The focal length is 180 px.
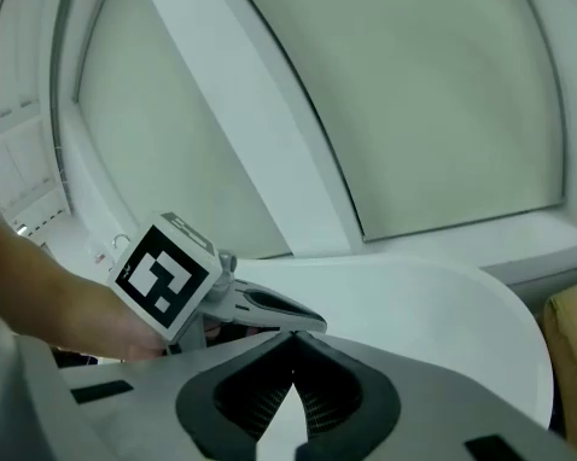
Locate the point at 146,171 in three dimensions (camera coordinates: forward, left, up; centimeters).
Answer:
(101.3, 92.7, 40.1)

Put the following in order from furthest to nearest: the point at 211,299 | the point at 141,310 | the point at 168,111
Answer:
the point at 168,111, the point at 211,299, the point at 141,310

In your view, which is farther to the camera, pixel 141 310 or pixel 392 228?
pixel 392 228

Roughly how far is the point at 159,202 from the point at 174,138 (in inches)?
21.32

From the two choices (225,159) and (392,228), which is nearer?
(392,228)

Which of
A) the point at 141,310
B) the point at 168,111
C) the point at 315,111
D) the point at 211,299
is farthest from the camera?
the point at 168,111

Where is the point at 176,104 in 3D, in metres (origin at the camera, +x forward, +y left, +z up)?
(0.668, 0.496, 0.573)

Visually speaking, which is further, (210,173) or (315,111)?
(210,173)

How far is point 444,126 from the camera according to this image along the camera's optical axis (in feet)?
1.26

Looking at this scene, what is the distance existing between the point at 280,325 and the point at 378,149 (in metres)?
0.57

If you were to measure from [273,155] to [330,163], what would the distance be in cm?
18.8

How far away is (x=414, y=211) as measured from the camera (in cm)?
54.9

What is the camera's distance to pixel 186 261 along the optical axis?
4.13 inches

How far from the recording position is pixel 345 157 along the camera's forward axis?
1.871 feet

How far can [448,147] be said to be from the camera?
0.41m

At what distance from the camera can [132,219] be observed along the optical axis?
1.48m

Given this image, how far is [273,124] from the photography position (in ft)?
1.45

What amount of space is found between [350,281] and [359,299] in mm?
58

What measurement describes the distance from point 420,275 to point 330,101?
21.99 inches

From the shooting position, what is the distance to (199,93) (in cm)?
60.5

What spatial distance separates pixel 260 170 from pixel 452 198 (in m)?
0.61

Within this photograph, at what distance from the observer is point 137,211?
139.4cm

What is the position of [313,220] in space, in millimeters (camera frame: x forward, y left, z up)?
(545, -74, 31)
